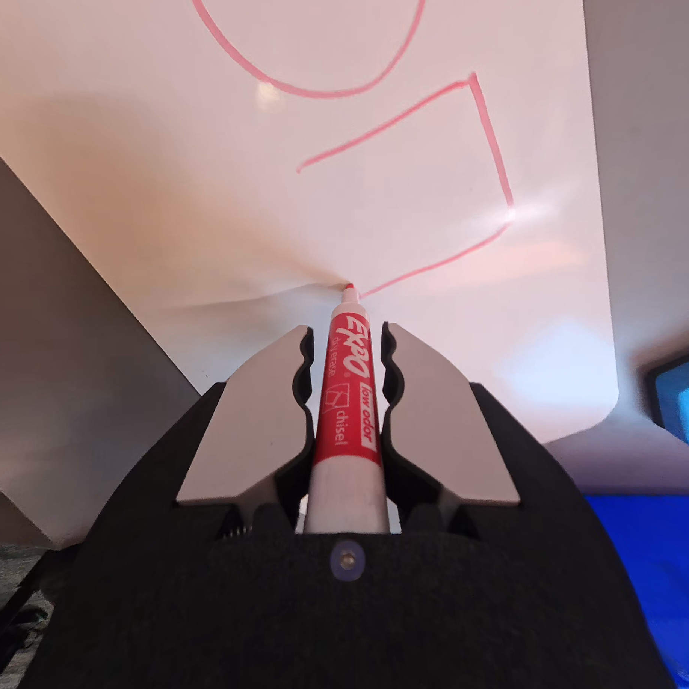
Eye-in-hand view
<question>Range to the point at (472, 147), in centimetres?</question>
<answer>13.0</answer>
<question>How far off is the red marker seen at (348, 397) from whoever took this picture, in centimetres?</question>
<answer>8.3</answer>
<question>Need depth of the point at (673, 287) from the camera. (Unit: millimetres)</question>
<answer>158</answer>
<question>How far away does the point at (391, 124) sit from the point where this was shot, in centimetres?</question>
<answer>12.7</answer>
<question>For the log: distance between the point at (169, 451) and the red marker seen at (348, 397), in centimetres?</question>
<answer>4.5</answer>
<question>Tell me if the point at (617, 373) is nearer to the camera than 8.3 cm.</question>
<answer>No</answer>
